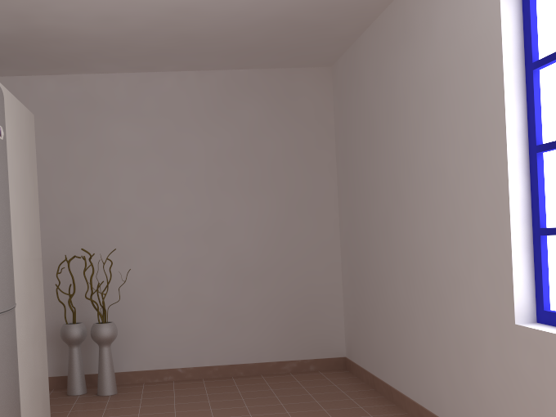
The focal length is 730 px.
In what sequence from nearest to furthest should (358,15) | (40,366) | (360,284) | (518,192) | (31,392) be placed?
(518,192)
(31,392)
(40,366)
(358,15)
(360,284)

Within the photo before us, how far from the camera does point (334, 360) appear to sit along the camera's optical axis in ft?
19.6

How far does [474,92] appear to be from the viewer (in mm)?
3378

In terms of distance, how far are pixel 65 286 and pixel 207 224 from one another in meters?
1.24

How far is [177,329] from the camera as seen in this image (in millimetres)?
5793

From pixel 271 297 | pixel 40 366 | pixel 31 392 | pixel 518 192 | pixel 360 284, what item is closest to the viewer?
pixel 518 192

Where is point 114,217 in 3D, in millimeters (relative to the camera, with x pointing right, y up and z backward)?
(-1315, -68, -5757)

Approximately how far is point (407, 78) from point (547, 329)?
6.19 feet

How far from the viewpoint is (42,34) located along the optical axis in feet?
15.3

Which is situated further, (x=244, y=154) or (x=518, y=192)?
(x=244, y=154)

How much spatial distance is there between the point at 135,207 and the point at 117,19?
5.82 feet

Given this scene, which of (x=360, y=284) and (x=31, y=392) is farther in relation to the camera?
(x=360, y=284)

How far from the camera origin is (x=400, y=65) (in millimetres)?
4379

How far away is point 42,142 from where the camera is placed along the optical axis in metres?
5.70

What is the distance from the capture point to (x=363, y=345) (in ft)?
17.8

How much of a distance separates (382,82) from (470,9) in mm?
1363

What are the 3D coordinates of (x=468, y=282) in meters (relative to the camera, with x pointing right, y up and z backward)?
(0.91, -0.36, -3.51)

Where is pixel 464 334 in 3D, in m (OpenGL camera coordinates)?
(0.91, -0.62, -3.57)

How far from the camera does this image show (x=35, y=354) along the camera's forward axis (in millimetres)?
4239

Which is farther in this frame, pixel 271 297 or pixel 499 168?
pixel 271 297

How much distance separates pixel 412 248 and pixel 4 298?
2.29 meters

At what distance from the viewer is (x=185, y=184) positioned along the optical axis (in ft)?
19.2

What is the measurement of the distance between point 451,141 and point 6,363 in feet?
7.79
